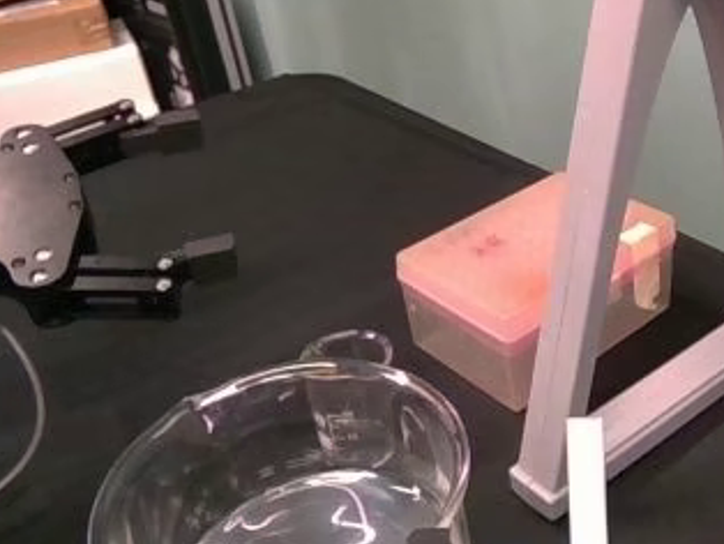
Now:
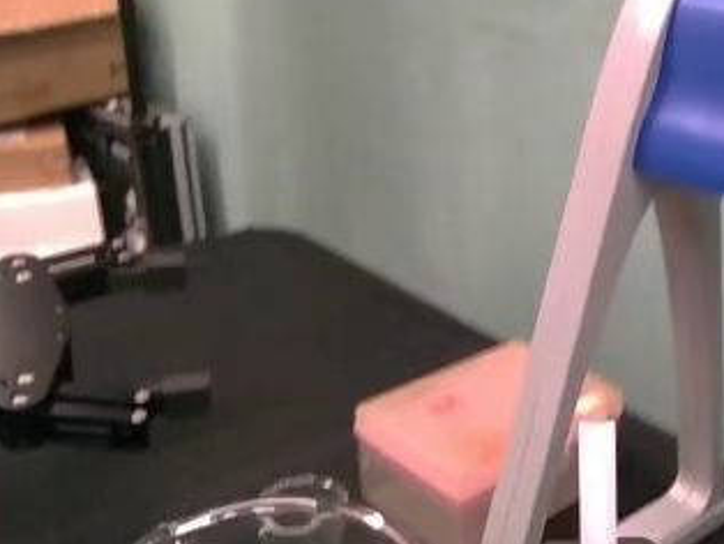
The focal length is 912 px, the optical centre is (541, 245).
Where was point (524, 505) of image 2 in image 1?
[569, 349]
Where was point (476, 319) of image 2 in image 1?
[523, 153]
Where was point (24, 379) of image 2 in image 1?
[42, 255]
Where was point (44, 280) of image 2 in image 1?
[53, 150]
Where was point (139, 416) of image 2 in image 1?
[164, 284]
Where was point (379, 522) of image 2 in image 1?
[404, 379]
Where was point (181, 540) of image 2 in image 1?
[207, 412]
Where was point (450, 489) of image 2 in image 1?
[498, 332]
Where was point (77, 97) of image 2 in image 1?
out of view
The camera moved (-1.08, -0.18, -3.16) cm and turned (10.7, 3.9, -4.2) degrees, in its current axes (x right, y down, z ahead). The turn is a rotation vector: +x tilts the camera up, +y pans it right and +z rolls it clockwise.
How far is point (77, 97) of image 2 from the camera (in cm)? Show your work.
Same point in image 1: out of view, so can't triangulate
Depth ≈ 167.0 cm
